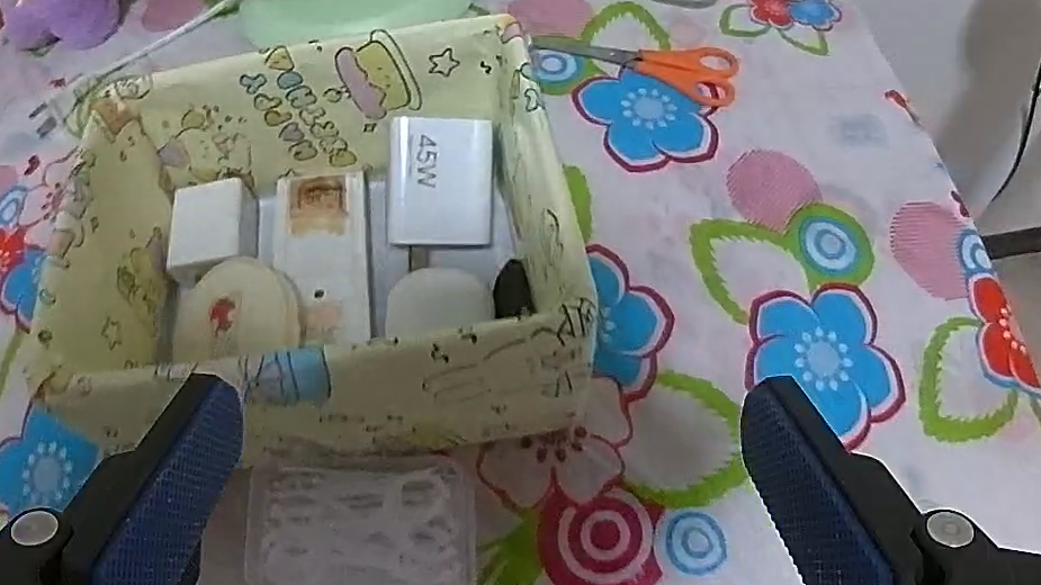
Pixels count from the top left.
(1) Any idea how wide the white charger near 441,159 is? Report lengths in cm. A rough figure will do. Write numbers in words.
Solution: five centimetres
